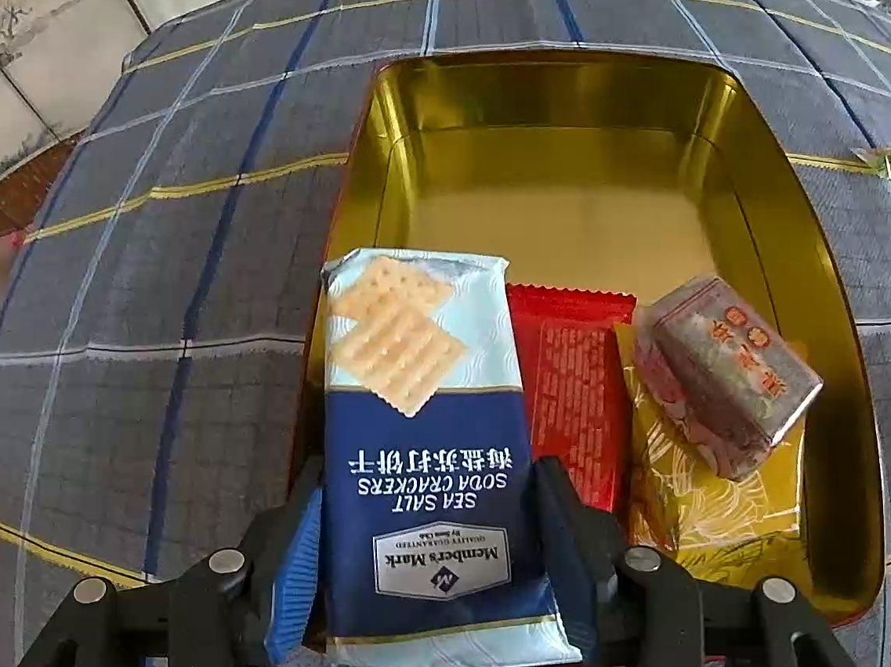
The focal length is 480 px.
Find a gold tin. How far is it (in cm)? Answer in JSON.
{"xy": [594, 157], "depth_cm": 21.8}
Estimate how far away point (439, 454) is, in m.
0.108
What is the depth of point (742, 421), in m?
0.098
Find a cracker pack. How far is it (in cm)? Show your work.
Pixel: (429, 463)
Endpoints: (323, 465), (531, 453)
Size in the image = sqrt((531 - 323)^2 + (465 - 453)^2) = 208 px
Actual size: about 4.8 cm
Depth = focal length * actual size / size in the image = 480 * 4.8 / 208 = 11.1 cm
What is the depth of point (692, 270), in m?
0.186
